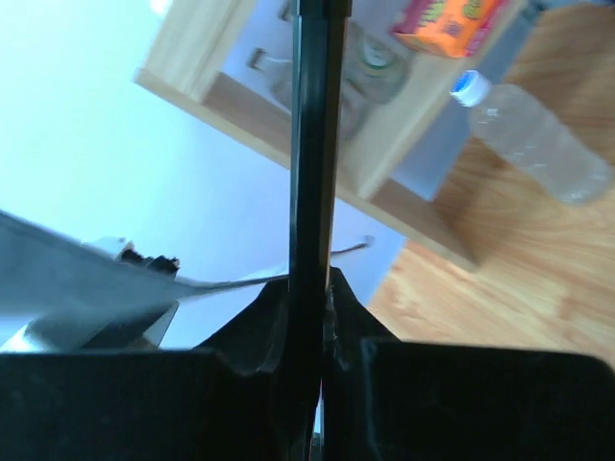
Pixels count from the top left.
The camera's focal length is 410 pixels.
- Tell me how far into the scene the spot at (584, 264) sits, measured from the camera. Give it in cm. Digits only.
= 44.2
- Let me know how far beyond the spot at (295, 327) the spot at (377, 126) sits along the viewing direction. Give it in cm. Digits only.
= 42.9
- Roughly how far is the spot at (295, 327) from the spot at (377, 126) in the actual scene? Give it in cm. Digits only.
= 46.5
